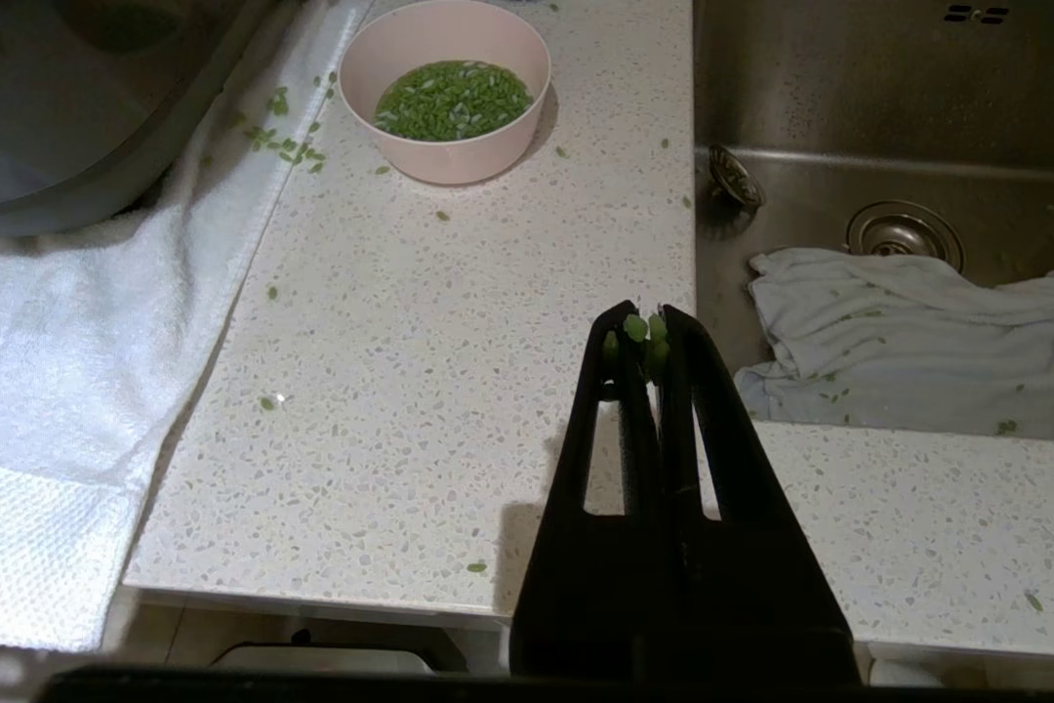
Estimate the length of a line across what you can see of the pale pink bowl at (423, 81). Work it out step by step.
True size ≈ 12.3 cm
Endpoints: (343, 55), (538, 119)
Apparent size = √((538 − 343)² + (119 − 55)²) = 205 px
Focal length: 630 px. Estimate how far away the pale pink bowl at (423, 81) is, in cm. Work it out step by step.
Distance = focal length × true size ÷ apparent size = 630 × 12.3 ÷ 205 = 37.8 cm
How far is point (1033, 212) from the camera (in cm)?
66.2
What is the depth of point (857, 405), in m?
0.547
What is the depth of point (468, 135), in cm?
37.6
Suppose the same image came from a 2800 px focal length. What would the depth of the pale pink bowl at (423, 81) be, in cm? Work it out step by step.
Distance = focal length × true size ÷ apparent size = 2800 × 12.3 ÷ 205 = 168.0 cm
